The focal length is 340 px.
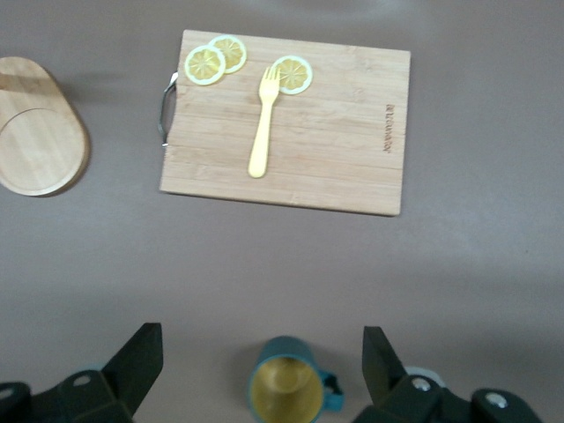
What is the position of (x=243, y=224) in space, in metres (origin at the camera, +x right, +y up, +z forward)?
(-0.057, -0.013, 0.479)

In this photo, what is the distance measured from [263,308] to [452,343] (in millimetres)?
261

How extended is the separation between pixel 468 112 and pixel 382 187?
0.581ft

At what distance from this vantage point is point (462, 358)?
1.499ft

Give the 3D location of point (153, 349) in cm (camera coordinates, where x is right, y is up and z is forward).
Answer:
(-5.5, -5.7, 14.4)

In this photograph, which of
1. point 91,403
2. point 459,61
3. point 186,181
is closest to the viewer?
point 91,403

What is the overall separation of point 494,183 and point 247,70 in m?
0.389

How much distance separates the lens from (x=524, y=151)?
1.602ft

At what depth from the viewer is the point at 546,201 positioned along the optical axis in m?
0.480

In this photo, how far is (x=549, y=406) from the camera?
44.9 centimetres

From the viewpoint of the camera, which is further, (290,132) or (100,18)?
(100,18)

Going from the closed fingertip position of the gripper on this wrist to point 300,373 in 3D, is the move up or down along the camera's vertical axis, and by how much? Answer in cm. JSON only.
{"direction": "down", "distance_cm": 13.5}

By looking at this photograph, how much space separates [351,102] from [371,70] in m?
0.056

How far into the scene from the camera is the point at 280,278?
470 millimetres

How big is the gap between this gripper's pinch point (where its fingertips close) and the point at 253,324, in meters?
0.313

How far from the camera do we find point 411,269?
471 millimetres

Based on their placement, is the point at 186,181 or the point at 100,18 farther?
the point at 100,18

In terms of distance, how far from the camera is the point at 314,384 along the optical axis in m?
0.390

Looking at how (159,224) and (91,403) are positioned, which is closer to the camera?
(91,403)

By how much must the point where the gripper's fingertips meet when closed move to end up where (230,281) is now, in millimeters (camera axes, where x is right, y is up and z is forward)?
(-64, -29, 306)

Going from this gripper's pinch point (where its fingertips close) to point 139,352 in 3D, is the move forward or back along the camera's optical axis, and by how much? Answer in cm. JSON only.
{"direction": "back", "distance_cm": 3.5}

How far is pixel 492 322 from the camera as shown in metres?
0.462

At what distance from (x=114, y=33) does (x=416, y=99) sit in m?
0.463

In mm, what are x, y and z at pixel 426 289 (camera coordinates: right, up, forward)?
(194, -102, 468)

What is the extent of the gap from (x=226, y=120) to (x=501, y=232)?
0.416 meters

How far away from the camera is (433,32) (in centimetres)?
50.6

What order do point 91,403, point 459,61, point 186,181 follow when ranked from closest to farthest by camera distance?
point 91,403 < point 186,181 < point 459,61
